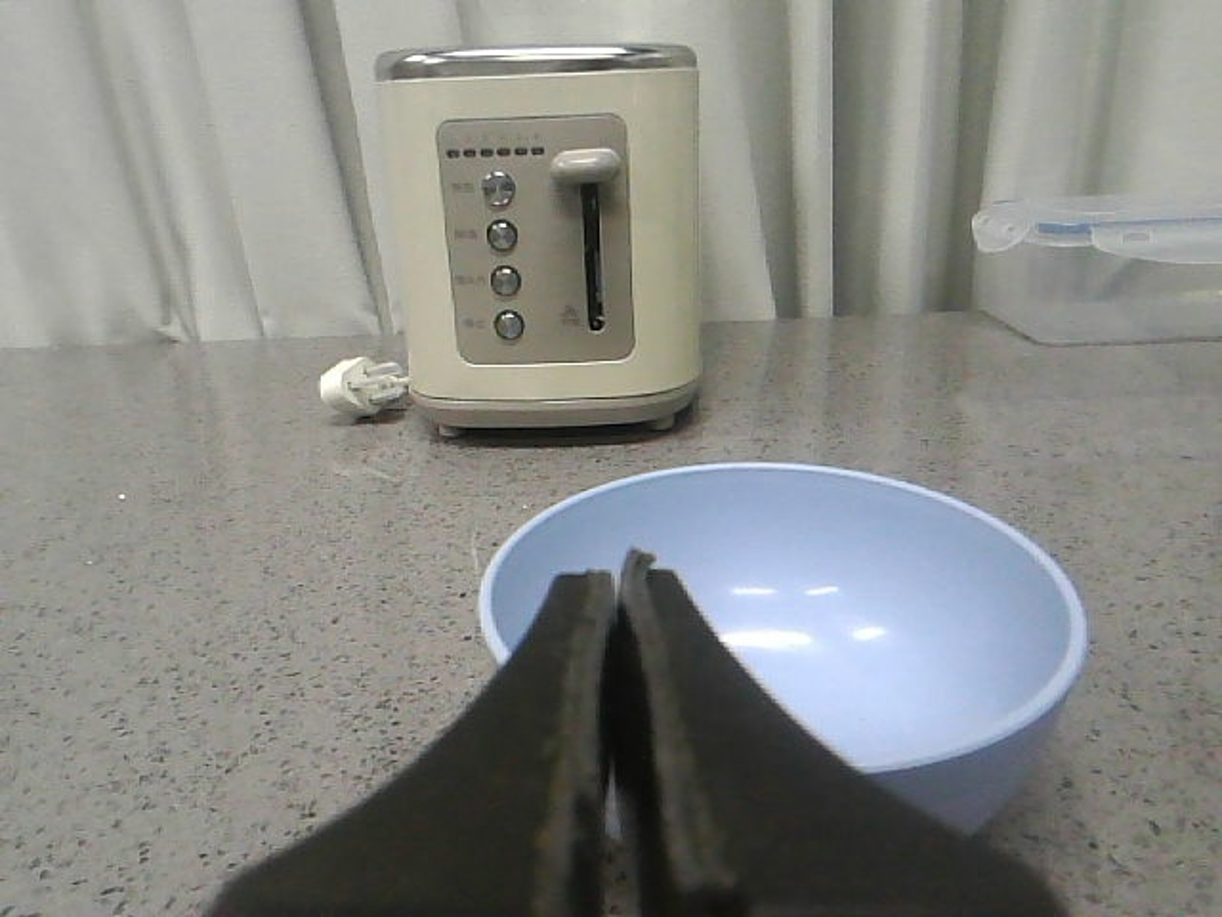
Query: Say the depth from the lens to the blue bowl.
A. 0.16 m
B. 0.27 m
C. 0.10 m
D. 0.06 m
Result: B
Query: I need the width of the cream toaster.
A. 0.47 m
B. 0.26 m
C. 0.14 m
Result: C
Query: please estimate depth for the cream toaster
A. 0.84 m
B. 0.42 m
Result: B
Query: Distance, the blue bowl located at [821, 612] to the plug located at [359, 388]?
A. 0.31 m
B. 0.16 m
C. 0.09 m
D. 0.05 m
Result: A
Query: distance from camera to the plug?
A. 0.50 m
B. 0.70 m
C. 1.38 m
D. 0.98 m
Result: A
